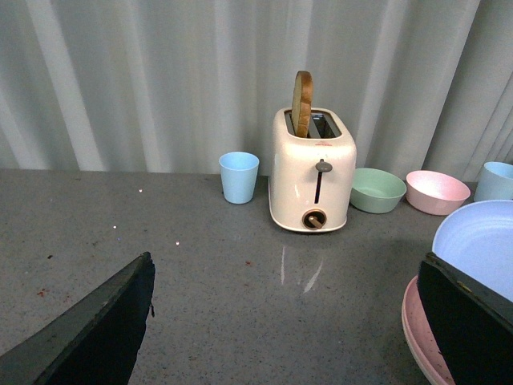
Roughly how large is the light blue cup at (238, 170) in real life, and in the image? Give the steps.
True size ≈ 10.6 cm
Edges: (238, 151), (238, 203)
Size in pixels = 203 − 151 = 52 px
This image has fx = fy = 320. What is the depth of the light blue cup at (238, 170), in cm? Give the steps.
Distance from the camera = focal length × true size ÷ size in pixels = 320 × 10.6 ÷ 52 = 65.2 cm
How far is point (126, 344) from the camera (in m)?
0.082
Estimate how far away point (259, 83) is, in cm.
66.5
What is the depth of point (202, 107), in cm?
67.9
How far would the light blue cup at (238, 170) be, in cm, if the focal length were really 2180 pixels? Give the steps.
Distance from the camera = focal length × true size ÷ size in pixels = 2180 × 10.6 ÷ 52 = 444.4 cm
